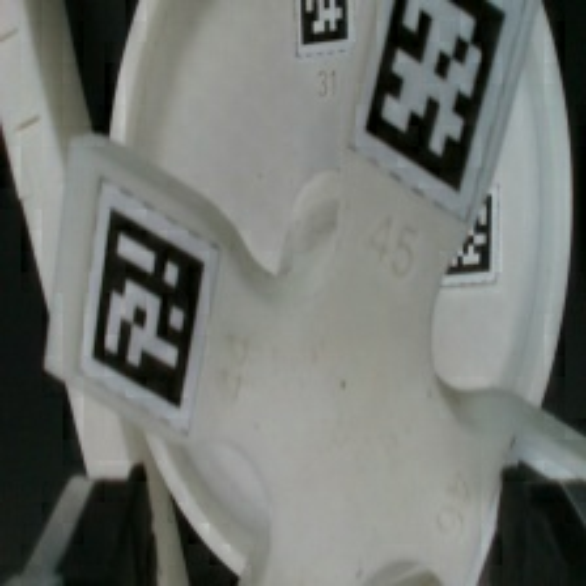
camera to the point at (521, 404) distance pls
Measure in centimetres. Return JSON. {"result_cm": 9.6}
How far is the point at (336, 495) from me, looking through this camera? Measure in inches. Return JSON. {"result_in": 3.7}
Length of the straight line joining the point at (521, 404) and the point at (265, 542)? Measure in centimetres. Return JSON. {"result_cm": 6.4}
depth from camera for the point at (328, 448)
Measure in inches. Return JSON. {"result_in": 3.6}
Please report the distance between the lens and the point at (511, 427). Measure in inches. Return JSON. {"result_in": 3.6}
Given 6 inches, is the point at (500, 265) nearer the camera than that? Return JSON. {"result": false}
